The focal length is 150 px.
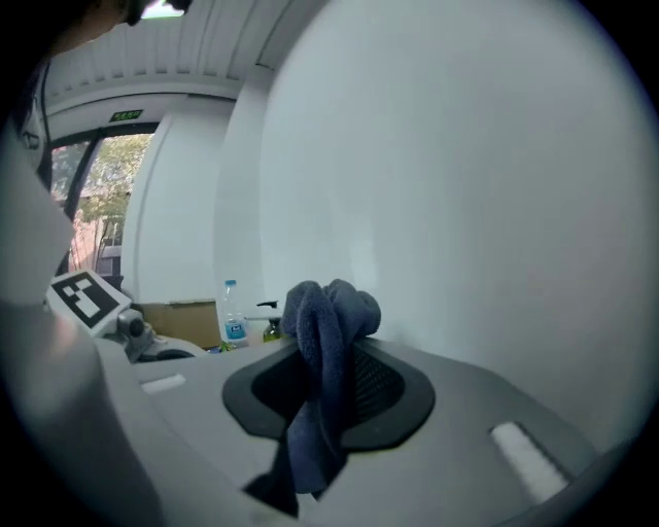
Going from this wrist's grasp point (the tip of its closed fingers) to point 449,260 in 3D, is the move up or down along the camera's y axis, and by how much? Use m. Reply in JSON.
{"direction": "up", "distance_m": 0.052}

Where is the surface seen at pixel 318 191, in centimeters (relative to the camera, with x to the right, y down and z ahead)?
(-2.4, -12.7, 27.6)

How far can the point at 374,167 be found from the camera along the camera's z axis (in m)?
0.17

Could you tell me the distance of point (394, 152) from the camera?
0.489 feet

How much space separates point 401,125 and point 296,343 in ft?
0.78

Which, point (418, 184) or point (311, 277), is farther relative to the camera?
point (311, 277)

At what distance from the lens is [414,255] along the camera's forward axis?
0.470 feet

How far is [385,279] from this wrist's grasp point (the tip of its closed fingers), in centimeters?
10.0

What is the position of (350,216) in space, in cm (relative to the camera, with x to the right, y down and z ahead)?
(2.7, -6.1, 21.4)

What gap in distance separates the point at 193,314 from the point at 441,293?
98.8cm

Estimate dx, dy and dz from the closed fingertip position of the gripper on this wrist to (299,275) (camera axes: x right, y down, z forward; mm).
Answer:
(-67, -18, 243)

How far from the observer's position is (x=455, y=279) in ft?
0.37

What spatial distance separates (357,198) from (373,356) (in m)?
0.19

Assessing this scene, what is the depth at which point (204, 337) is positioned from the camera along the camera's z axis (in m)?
0.63

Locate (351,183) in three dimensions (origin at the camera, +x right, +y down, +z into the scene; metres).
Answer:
(0.029, -0.110, 0.209)

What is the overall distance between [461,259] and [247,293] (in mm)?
647

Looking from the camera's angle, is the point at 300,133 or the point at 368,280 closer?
the point at 368,280

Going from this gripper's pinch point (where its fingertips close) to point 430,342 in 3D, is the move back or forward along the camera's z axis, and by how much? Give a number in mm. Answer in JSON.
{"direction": "forward", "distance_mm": 21}

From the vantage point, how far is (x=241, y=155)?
625 millimetres

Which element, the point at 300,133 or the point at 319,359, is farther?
the point at 300,133

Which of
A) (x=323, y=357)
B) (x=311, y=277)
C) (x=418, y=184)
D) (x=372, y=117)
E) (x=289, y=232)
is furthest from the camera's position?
(x=289, y=232)

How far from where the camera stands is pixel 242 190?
61.2 centimetres

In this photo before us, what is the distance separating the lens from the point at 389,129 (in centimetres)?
14.9

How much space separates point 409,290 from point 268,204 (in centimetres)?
54.7

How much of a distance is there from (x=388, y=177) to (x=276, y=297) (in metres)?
0.47

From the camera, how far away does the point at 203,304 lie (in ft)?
2.17

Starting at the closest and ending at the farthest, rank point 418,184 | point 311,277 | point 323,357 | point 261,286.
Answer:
1. point 323,357
2. point 418,184
3. point 311,277
4. point 261,286
